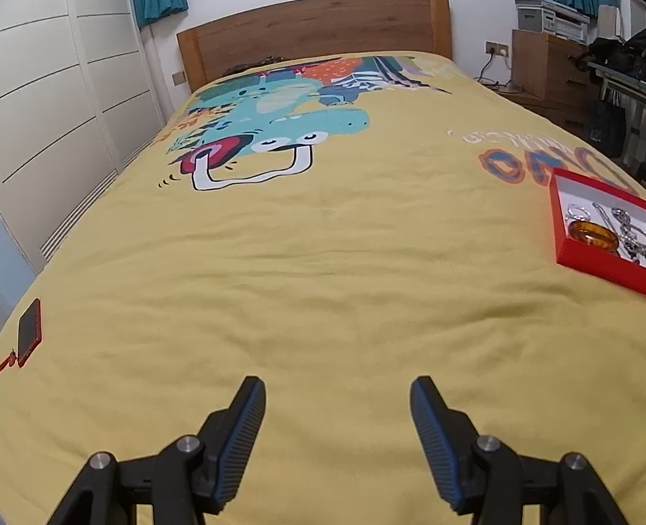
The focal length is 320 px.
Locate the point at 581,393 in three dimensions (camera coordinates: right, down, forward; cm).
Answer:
(20.4, 9.7, 17.1)

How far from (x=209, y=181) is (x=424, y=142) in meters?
0.406

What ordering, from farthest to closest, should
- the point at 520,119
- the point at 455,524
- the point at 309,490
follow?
the point at 520,119
the point at 309,490
the point at 455,524

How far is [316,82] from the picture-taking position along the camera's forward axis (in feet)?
3.970

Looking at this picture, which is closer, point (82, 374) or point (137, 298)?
point (82, 374)

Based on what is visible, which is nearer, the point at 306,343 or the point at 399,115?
the point at 306,343

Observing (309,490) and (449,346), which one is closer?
(309,490)

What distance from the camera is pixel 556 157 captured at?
0.464 meters

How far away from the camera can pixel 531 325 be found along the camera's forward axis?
0.772 feet

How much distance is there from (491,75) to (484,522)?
224.6 cm

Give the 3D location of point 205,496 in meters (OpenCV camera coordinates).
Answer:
(-0.030, 0.055, 0.057)

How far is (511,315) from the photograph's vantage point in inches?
9.70

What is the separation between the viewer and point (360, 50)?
1.498 metres

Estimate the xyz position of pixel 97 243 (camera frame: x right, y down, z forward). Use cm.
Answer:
(-45.4, -5.2, 51.8)

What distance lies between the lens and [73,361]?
0.979ft

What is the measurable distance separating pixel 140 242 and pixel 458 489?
0.529m

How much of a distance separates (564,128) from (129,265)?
212.6 cm

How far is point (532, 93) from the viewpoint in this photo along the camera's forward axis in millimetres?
1380

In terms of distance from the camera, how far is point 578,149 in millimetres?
509

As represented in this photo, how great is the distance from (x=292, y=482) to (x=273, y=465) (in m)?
0.020

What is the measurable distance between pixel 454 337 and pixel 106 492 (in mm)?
254

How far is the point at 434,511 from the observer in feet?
0.472

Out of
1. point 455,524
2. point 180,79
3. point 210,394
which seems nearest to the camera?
point 455,524
